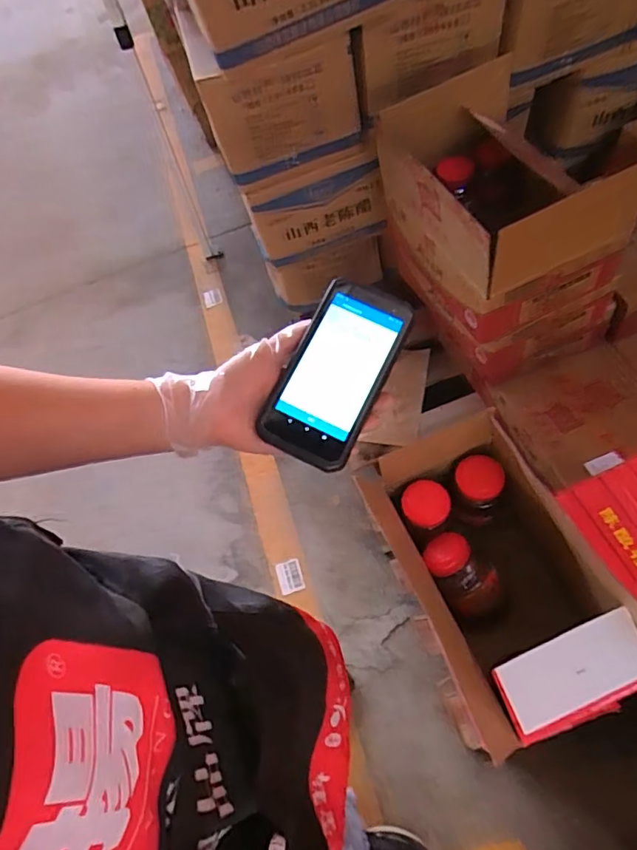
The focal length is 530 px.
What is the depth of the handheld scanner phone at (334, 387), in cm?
43.9
